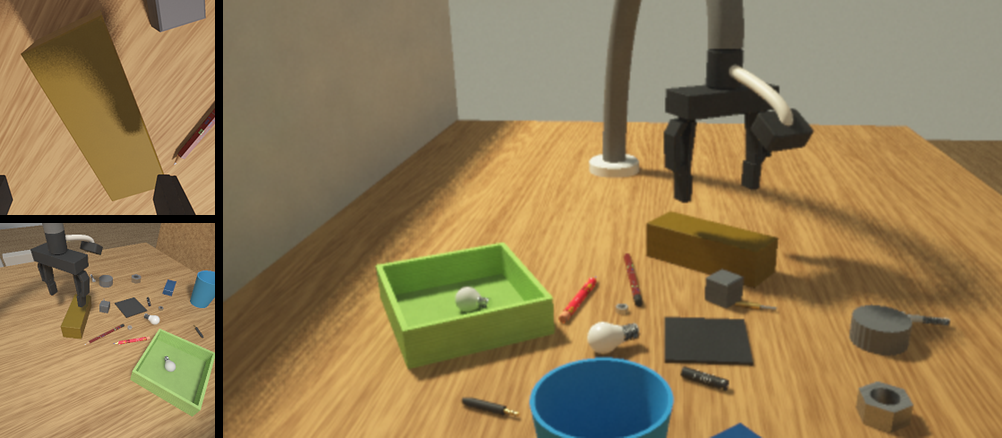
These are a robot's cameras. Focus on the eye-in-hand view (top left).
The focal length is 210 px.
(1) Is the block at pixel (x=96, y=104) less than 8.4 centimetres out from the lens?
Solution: no
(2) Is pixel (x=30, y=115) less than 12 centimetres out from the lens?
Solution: no
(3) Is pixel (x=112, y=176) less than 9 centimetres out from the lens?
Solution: no
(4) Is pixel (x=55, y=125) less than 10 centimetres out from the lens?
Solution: no
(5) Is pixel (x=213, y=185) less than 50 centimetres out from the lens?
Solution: yes
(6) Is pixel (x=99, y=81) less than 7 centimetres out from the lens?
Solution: no
